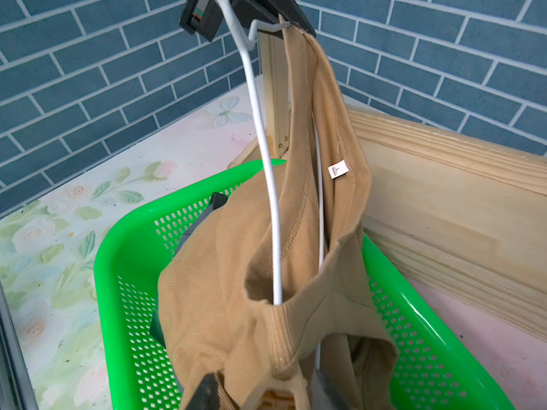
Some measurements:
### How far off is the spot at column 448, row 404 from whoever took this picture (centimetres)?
22.8 centimetres.

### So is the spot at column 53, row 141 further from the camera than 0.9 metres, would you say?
No.

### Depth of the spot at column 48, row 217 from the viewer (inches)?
17.9 inches.

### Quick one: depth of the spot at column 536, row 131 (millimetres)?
453 millimetres.

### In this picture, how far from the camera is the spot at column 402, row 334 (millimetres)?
255 millimetres.

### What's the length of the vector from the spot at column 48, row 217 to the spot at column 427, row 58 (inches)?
27.8 inches.

